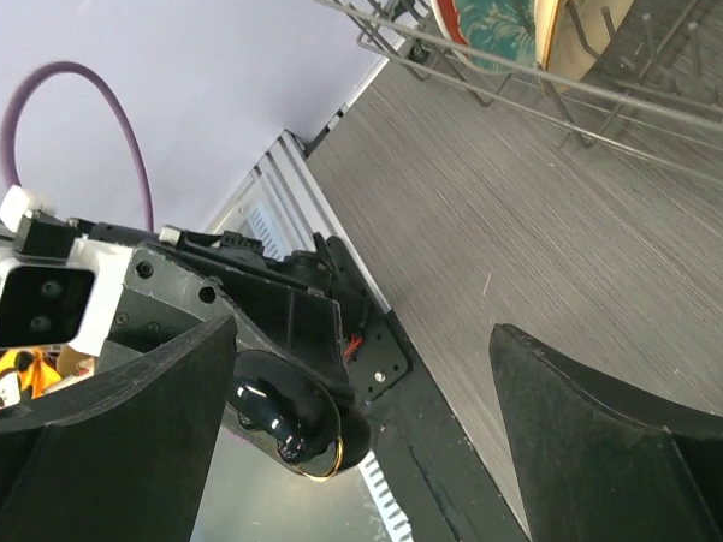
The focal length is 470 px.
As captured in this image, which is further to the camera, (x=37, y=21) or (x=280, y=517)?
(x=280, y=517)

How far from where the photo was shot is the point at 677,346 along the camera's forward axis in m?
0.341

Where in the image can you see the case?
[290,420]

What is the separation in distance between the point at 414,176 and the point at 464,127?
74mm

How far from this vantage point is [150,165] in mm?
650

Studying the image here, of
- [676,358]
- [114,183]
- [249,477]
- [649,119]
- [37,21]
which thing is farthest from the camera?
[114,183]

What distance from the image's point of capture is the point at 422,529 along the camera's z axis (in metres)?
0.436

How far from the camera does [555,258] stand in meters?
0.411

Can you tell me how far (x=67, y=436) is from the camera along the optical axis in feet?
0.220

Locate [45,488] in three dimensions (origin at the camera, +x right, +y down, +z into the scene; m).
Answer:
(-0.042, 0.029, 0.063)

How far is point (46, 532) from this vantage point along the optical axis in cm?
6.7

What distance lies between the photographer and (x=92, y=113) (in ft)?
1.841

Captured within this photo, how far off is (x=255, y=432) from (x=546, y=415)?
0.387 feet

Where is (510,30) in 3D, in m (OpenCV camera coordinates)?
(0.121, -0.196, 0.380)

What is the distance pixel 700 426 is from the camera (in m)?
0.066

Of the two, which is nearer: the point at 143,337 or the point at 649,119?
the point at 143,337

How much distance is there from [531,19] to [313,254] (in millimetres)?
273

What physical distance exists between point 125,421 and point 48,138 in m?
0.609
